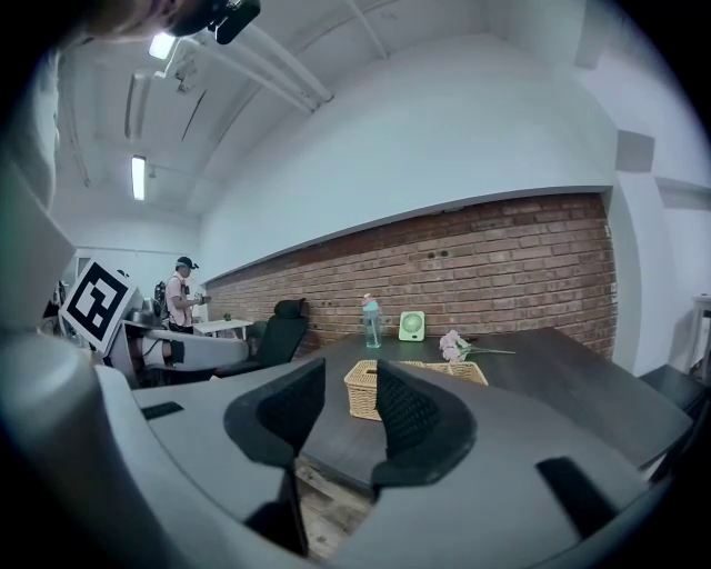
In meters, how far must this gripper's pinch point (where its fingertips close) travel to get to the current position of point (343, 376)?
0.534

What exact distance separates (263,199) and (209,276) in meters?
2.200

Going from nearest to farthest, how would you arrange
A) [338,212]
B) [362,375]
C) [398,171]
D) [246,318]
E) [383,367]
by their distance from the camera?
[383,367] → [362,375] → [398,171] → [338,212] → [246,318]

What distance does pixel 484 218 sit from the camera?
72.2 centimetres

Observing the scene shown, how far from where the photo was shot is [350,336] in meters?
1.071

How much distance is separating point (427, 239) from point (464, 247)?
8.25 inches

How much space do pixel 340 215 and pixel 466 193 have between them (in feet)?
2.350

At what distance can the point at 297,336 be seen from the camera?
42.85 inches

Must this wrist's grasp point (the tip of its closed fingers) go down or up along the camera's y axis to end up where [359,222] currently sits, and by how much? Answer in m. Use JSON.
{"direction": "up", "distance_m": 0.390}

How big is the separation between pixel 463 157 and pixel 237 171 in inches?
117.34

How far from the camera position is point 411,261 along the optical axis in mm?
933

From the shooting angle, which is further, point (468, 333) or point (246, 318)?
point (246, 318)

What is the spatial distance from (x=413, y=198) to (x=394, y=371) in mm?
895

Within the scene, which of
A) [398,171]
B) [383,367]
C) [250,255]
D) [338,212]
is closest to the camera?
[383,367]

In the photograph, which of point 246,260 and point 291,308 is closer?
point 291,308

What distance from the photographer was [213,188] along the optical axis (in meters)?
2.467

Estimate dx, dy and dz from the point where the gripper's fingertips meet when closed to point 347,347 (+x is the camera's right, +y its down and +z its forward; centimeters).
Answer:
(-3.0, 30.4, 74.8)

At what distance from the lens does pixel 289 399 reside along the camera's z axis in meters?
0.064

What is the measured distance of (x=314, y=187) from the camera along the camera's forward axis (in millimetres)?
1145

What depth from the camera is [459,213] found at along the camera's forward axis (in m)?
0.790

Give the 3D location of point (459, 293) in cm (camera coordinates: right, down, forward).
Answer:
(55.6, 7.3, 80.0)

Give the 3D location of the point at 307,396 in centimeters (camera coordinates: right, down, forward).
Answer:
(-2.5, 6.2, 7.7)

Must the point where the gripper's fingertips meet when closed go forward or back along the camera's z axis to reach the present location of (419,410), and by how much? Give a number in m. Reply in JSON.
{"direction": "back", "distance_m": 0.046}

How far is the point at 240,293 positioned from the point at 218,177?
2211 millimetres

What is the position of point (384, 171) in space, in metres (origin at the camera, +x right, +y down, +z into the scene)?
(0.179, -0.629, 0.865)

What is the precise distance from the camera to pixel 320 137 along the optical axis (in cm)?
113.4

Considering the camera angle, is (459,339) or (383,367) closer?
(383,367)
